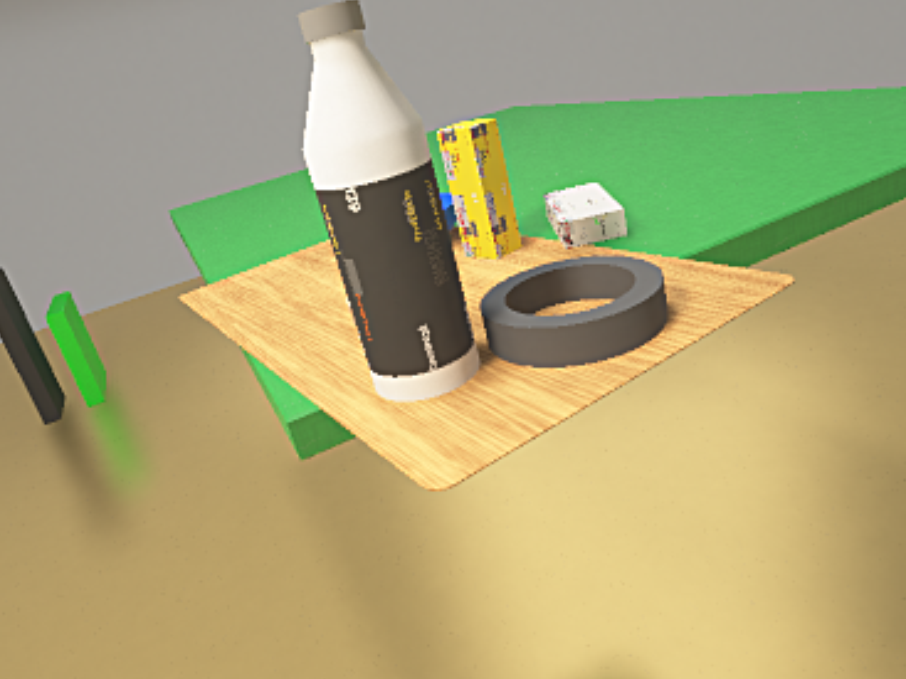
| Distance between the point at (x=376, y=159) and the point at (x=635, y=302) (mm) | 153 |
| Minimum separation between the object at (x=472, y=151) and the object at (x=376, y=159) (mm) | 159 |
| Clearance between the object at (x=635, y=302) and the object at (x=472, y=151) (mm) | 111 |
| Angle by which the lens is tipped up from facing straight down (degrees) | 67 |
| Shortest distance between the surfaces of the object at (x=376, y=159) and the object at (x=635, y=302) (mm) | 9 |
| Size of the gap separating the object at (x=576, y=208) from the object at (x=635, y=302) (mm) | 96 |
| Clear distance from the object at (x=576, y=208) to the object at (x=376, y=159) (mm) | 171 |
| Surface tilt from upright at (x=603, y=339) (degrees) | 0 |
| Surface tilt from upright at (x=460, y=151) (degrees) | 1 |
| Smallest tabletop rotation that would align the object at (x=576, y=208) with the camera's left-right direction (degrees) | 90 |
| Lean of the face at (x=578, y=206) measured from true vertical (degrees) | 89 |
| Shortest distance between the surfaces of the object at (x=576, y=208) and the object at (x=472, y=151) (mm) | 31 |
